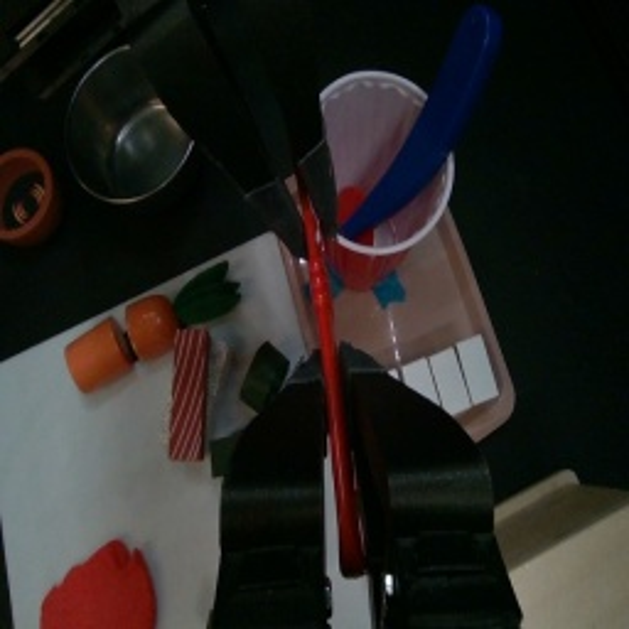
camera depth of the surface at 239,578 = 6.9 centimetres.
the surface at 25,573 depth (from camera) = 28.8 centimetres.
which farther the surface at 485,219 or the surface at 472,463 = The surface at 485,219.
more distant of the surface at 222,293 / the surface at 534,151 = The surface at 534,151.
